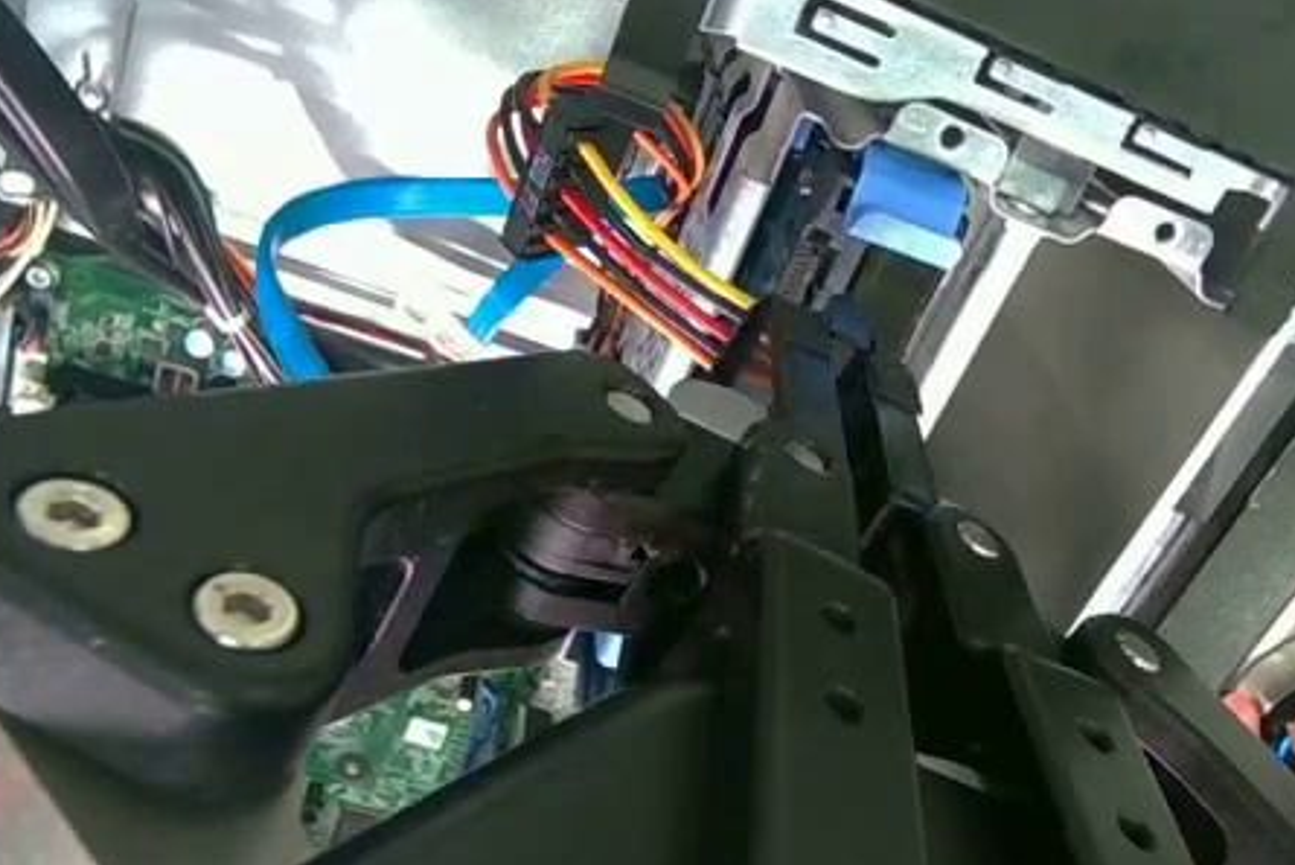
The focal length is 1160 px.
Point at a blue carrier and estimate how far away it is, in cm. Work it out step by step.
Position in the image: (900, 211)
Endpoints: (854, 186), (958, 224)
Size in the image = √((958 − 854)² + (224 − 186)²) = 111 px
True size ≈ 1.6 cm
Distance = focal length × true size ÷ size in the image = 1160 × 1.6 ÷ 111 = 16.7 cm
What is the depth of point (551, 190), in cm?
16.5
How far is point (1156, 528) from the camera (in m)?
0.186
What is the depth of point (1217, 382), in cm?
18.4
